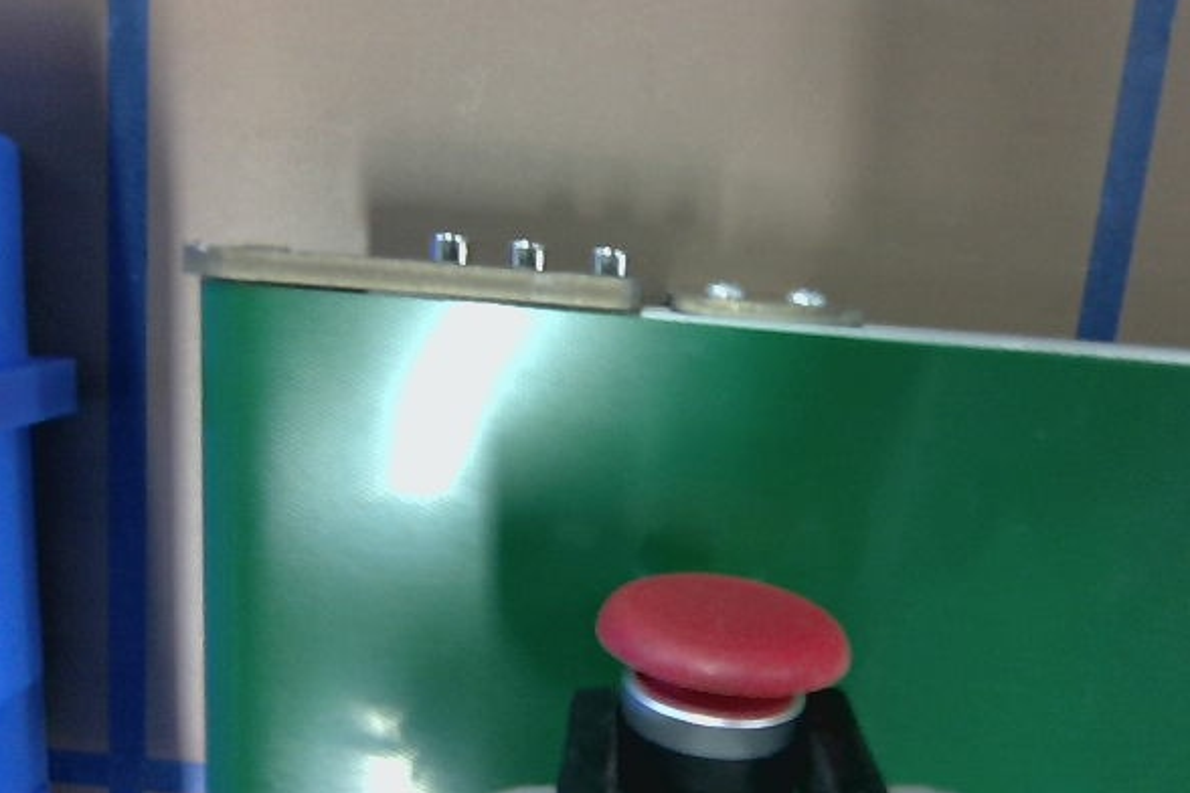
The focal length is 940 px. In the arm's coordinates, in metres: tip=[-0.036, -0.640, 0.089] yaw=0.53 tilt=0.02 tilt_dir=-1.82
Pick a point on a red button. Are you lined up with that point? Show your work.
Red button: at (721, 640)
Where the gripper would land: (721, 743)
Error right in the picture ≈ -0.001 m
Error up in the picture ≈ 0.022 m
Picture right, in the arm's axes = (cos(yaw), sin(yaw)) = (cos(0.53), sin(0.53)) = (0.863, 0.506)
Picture up, in the arm's axes = (-sin(yaw), cos(yaw)) = (-0.506, 0.863)
Move = error right · picture right + error up · picture up = -0.001 · (0.863, 0.506) + 0.022 · (-0.506, 0.863) = (-0.012, 0.018) m
Goal = tip + move = (-0.036, -0.640) + (-0.012, 0.018) = (-0.048, -0.622) m
Distance to move = √((-0.012)² + 0.018²) = 0.022 m
Lined up (within 0.02 m)? 0.022 ≥ 0.02, so no
